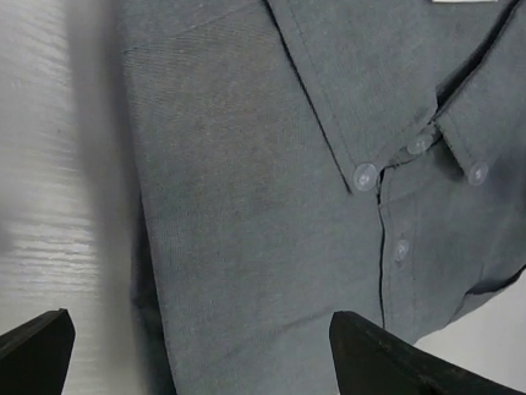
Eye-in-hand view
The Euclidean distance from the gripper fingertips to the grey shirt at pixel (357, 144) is 100 mm.
